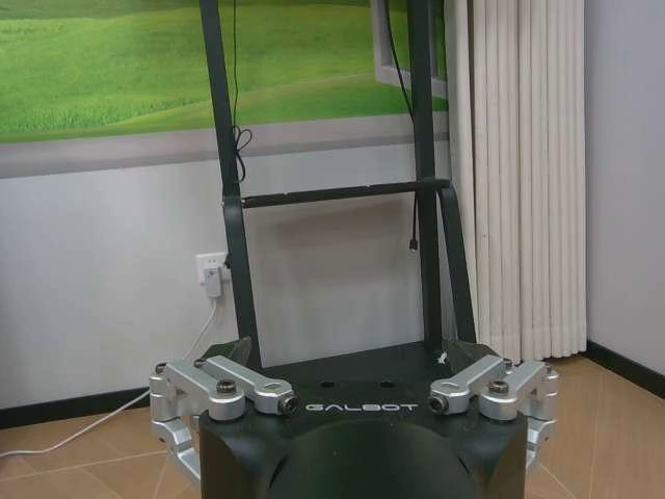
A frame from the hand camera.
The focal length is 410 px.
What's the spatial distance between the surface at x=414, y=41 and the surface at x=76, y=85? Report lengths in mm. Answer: I get 878 millimetres.
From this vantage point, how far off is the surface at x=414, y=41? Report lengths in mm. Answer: Somewhere near 1044 millimetres.
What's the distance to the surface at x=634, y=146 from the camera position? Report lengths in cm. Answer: The surface at x=634, y=146 sits about 103.3 centimetres away.
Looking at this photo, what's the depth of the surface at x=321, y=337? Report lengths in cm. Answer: Roughly 126.4 centimetres.
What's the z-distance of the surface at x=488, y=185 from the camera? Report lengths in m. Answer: Looks like 1.110 metres.
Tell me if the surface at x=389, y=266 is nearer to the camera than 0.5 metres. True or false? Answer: false
